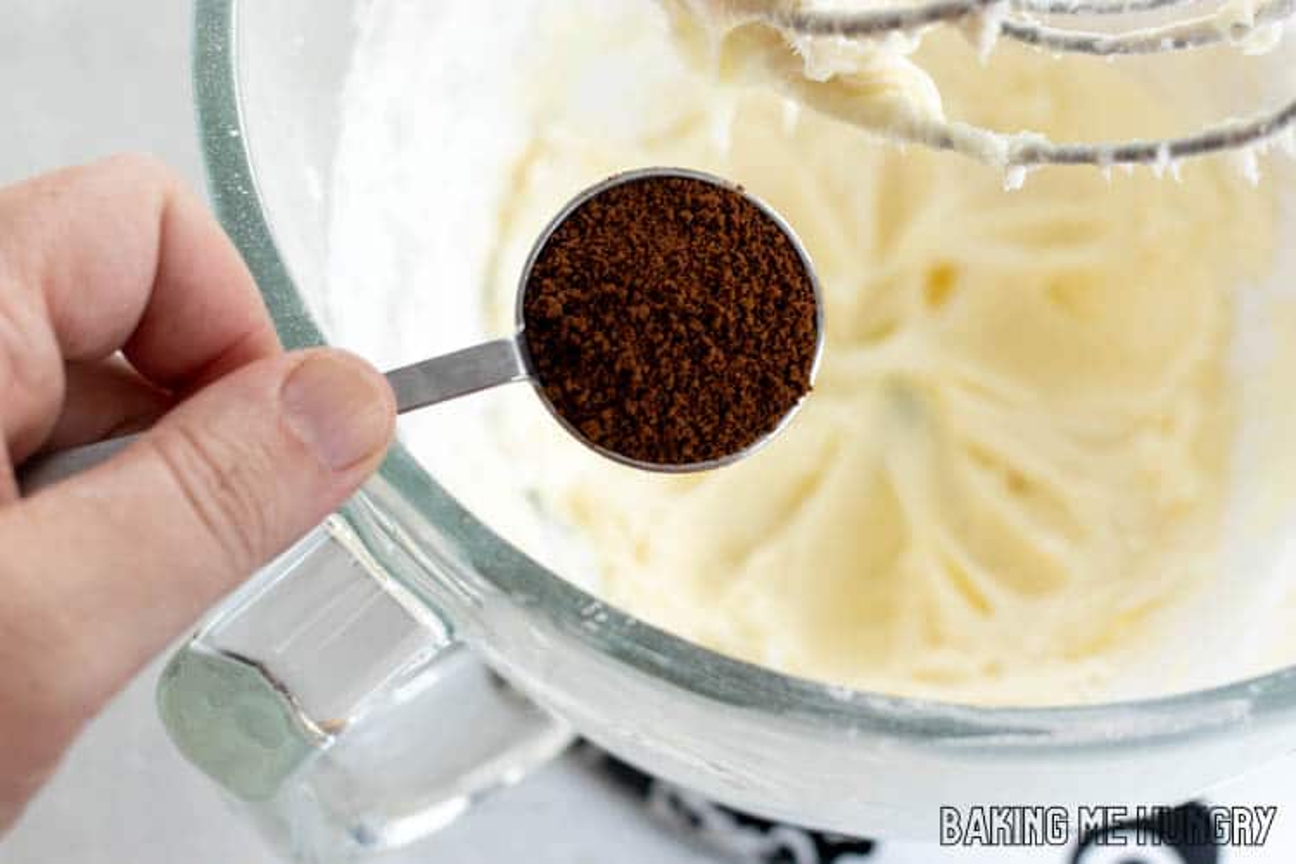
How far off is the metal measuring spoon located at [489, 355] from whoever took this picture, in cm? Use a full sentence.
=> From the viewpoint of this photo, the metal measuring spoon located at [489, 355] is 29.1 centimetres away.
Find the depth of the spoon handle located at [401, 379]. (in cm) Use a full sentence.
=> The estimated depth of the spoon handle located at [401, 379] from the camera is 27.5 centimetres.
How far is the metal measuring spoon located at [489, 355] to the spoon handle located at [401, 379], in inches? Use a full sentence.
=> distance from the metal measuring spoon located at [489, 355] to the spoon handle located at [401, 379] is roughly 0.8 inches
